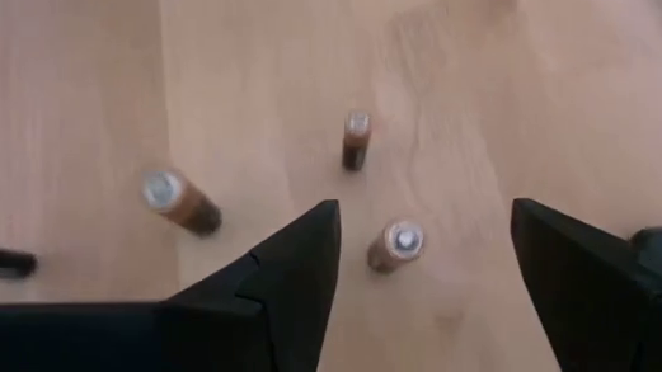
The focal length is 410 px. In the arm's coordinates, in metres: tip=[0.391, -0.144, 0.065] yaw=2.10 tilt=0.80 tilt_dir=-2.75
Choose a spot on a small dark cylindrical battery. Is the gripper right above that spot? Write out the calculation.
Small dark cylindrical battery: at (177, 199)
Where the gripper would land: (411, 231)
Offset right in the picture ≈ -0.071 m
Offset up in the picture ≈ 0.008 m
Picture right, in the arm's axes = (cos(yaw), sin(yaw)) = (cos(2.10), sin(2.10)) = (-0.505, 0.863)
Picture up, in the arm's axes = (-sin(yaw), cos(yaw)) = (-0.863, -0.505)
Move = offset right * picture right + offset up * picture up = -0.071 * (-0.505, 0.863) + 0.008 * (-0.863, -0.505) = (0.029, -0.065) m
New position = tip + move = (0.391, -0.144) + (0.029, -0.065) = (0.420, -0.209) m
Length of the move = sqrt(0.029^2 + (-0.065)^2) = 0.071 m
Lined up (within 0.02 m)? 0.071 >= 0.02, so no
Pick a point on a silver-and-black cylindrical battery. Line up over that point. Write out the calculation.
Silver-and-black cylindrical battery: at (1, 263)
Where the gripper would land: (411, 231)
Offset right in the picture ≈ -0.135 m
Offset up in the picture ≈ -0.007 m
Picture right, in the arm's axes = (cos(yaw), sin(yaw)) = (cos(2.10), sin(2.10)) = (-0.505, 0.863)
Picture up, in the arm's axes = (-sin(yaw), cos(yaw)) = (-0.863, -0.505)
Move = offset right * picture right + offset up * picture up = -0.135 * (-0.505, 0.863) + (-0.007) * (-0.863, -0.505) = (0.074, -0.113) m
New position = tip + move = (0.391, -0.144) + (0.074, -0.113) = (0.465, -0.257) m
Length of the move = sqrt(0.074^2 + (-0.113)^2) = 0.135 m
Lined up before moving (within 0.02 m)? 0.135 >= 0.02, so no
